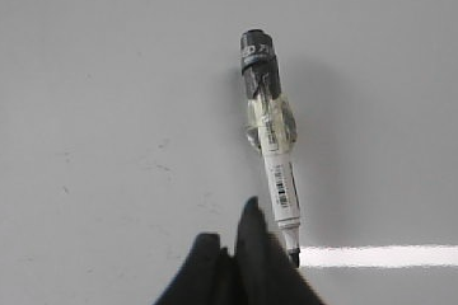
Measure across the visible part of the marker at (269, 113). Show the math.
Actual size ≈ 11.1 cm
Opposite edges: (263, 32), (279, 227)
Size in the image = √((279 − 263)² + (227 − 32)²) = 196 px
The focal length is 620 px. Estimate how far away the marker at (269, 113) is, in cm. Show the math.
Distance = focal length × actual size ÷ size in the image = 620 × 11.1 ÷ 196 = 35.1 cm
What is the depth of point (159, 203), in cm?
36.3
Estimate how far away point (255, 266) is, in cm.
10.2
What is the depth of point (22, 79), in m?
0.379
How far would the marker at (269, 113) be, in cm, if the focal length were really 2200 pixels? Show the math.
Distance = focal length × actual size ÷ size in the image = 2200 × 11.1 ÷ 196 = 124.6 cm
